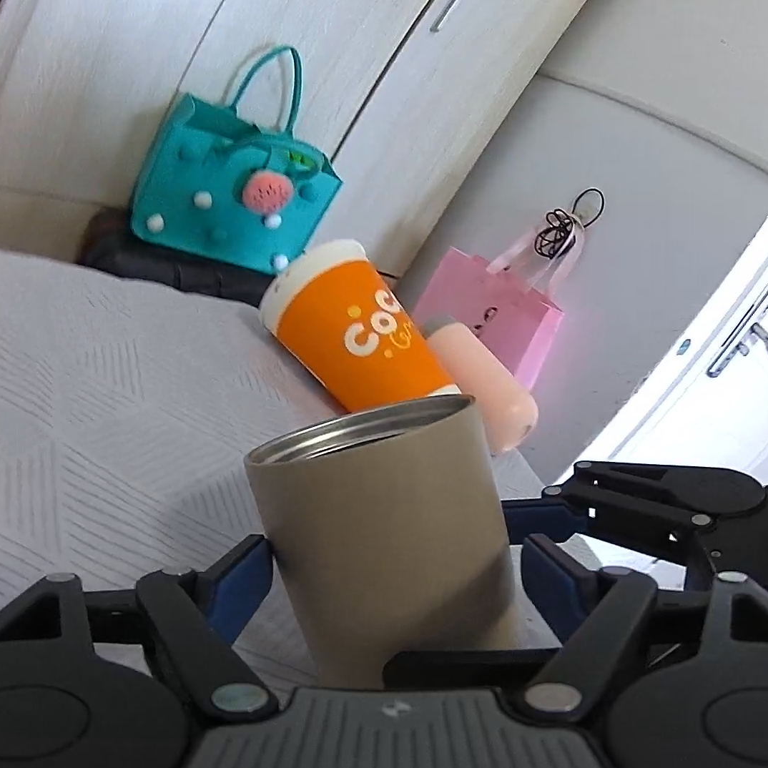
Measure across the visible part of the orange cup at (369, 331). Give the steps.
Physical span ~ 7.2 cm
Edge pixels: (310, 371), (403, 308)
Span in pixels = sqrt((403 - 310)**2 + (371 - 308)**2) = 112 px
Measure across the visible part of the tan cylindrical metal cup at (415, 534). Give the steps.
Physical span ~ 6.3 cm
Edge pixels: (281, 576), (500, 509)
Span in pixels = sqrt((500 - 281)**2 + (576 - 509)**2) = 229 px
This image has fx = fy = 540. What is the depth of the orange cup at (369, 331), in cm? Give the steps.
Distance = focal length * physical span / span in pixels = 540 * 7.2 / 112 = 34.7 cm
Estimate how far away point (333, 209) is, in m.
1.050
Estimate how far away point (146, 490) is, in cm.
21.3
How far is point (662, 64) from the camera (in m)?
0.808
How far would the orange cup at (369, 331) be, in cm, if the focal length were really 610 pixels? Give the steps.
Distance = focal length * physical span / span in pixels = 610 * 7.2 / 112 = 39.2 cm
